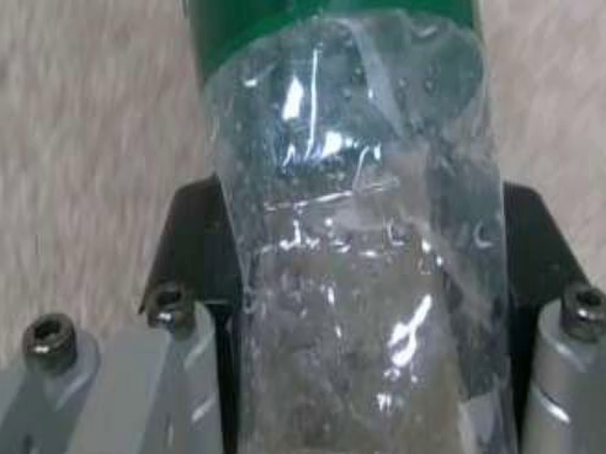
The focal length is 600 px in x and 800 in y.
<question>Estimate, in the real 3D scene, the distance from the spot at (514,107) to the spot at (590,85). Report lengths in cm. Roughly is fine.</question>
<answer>About 4 centimetres</answer>
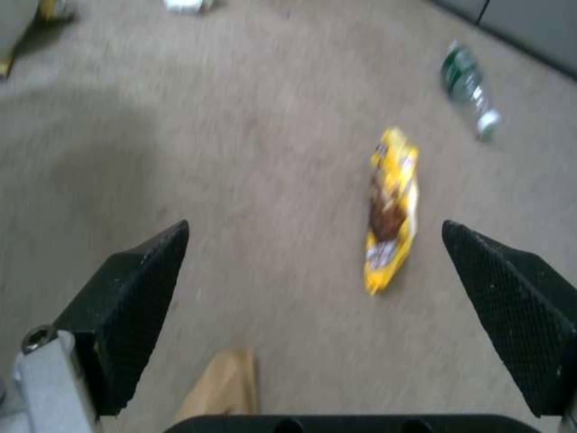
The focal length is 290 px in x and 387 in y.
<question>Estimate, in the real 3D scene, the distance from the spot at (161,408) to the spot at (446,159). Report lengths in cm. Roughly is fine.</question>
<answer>About 47 centimetres</answer>
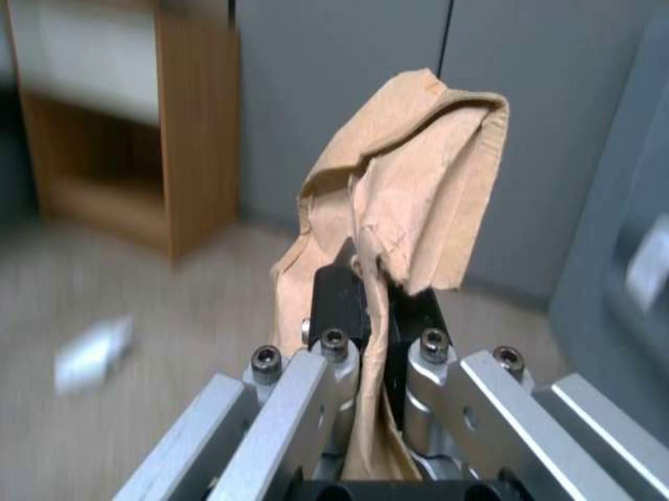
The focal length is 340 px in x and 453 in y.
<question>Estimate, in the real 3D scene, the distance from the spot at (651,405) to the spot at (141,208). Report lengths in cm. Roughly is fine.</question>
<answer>About 108 centimetres</answer>
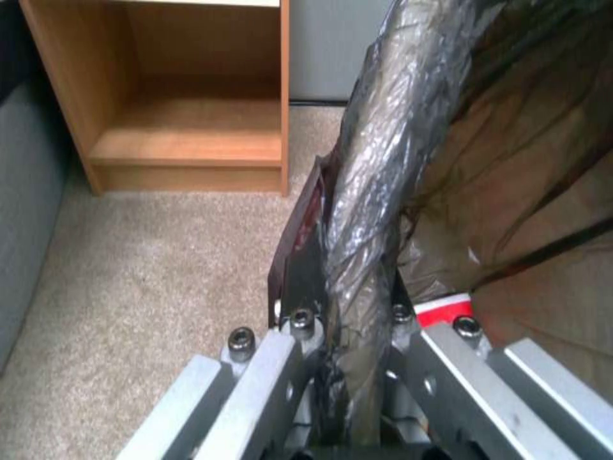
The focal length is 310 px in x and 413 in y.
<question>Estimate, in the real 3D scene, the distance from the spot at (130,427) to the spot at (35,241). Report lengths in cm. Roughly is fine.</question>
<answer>About 29 centimetres</answer>
